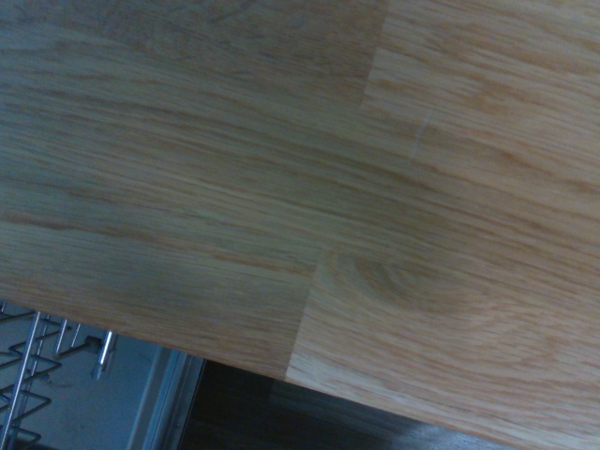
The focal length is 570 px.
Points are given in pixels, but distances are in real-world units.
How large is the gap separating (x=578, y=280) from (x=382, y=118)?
9.0cm

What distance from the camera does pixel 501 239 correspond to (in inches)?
8.02

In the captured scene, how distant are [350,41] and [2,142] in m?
0.13

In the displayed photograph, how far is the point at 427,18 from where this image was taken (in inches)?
8.09

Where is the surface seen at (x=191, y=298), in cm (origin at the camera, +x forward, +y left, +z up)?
(20.6, 3.9, -2.9)

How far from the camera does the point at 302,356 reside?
0.672 ft

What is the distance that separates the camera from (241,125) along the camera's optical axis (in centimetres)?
20.6

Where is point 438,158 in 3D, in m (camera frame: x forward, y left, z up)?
(0.204, -0.049, 0.022)

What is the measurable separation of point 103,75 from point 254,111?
0.06 meters

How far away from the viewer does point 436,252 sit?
0.669 ft

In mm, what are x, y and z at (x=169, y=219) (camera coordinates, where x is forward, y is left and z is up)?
(206, 48, 0)

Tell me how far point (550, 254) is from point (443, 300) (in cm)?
4.1

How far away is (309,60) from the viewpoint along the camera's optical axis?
20.6 cm

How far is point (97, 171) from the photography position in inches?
8.13

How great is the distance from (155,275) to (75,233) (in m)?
0.03

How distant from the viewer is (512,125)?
204 millimetres

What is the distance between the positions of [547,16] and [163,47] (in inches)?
5.44

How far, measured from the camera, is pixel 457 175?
0.670ft
